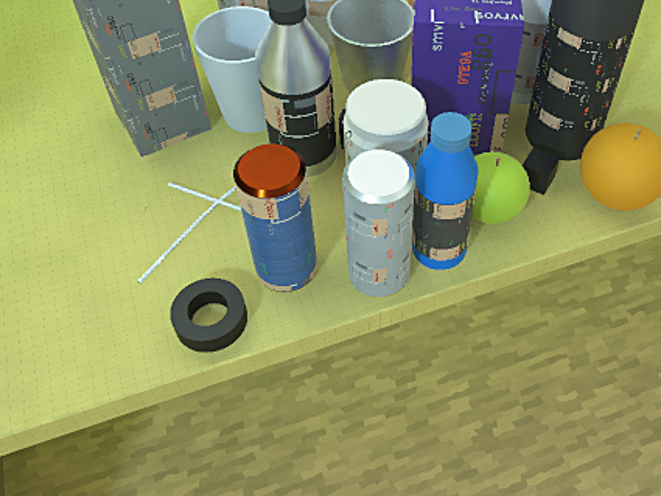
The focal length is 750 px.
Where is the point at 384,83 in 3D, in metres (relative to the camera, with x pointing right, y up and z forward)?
(0.045, 0.138, 0.617)

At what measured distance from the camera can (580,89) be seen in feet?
2.101

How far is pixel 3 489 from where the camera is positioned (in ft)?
4.033

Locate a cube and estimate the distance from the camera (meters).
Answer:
(540, 170), 0.676 meters

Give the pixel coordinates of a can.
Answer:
[277,215]

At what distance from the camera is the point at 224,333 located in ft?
1.994

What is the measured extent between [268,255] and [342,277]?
81 mm

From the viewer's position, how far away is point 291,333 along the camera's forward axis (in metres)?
0.626

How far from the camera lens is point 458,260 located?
64.8cm

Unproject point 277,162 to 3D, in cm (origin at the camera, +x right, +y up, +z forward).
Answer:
(-3.8, 6.3, 55.6)

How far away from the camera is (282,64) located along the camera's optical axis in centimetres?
61.6

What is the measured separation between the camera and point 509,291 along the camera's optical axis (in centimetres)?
137.3

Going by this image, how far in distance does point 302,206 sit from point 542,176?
244 millimetres

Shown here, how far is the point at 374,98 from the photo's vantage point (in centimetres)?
60.6

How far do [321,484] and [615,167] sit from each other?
762 mm
